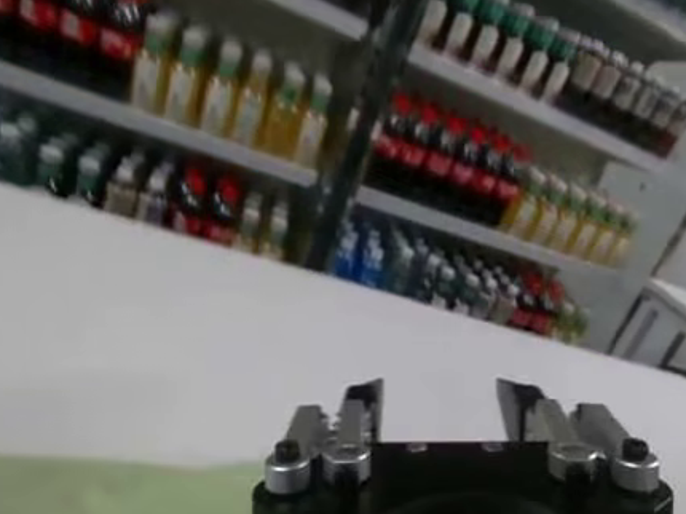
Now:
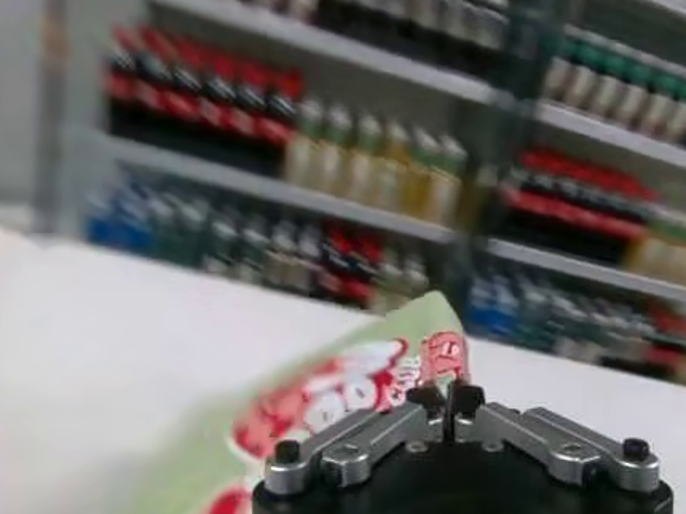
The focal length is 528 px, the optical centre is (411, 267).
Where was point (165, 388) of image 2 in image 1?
out of view
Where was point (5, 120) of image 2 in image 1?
out of view
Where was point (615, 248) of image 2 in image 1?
[489, 207]
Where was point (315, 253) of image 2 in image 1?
[162, 188]
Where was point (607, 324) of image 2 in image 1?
[478, 284]
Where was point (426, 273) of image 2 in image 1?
[289, 220]
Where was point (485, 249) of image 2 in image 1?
[354, 199]
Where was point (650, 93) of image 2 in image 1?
[527, 49]
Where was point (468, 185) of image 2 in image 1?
[337, 128]
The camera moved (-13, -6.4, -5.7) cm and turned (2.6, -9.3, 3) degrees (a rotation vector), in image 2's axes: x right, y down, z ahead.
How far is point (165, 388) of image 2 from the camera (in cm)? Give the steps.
In image 1: out of view, so can't triangulate
Depth ≈ 42.9 cm
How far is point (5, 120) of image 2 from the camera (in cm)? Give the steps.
In image 1: out of view, so can't triangulate
Depth ≈ 176.2 cm
